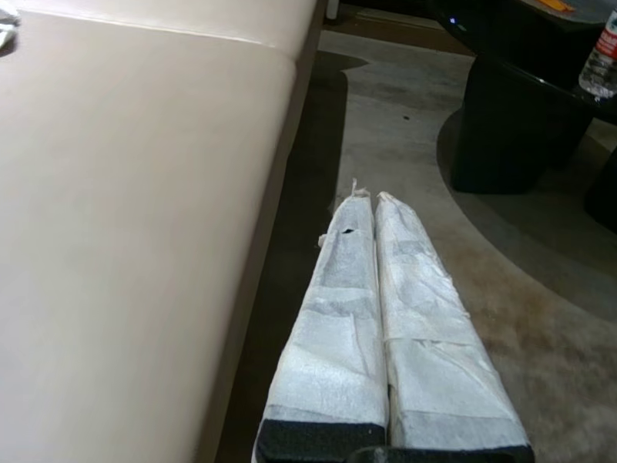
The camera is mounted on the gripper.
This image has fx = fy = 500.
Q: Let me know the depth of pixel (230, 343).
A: 41.3 centimeters
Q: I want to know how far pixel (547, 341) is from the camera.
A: 96.4 centimeters
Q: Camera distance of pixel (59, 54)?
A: 66.0 centimeters
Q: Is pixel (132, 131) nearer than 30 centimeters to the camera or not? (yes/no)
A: No
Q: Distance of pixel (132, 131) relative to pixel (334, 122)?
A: 97.6 centimeters
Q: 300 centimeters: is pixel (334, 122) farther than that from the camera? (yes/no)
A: No
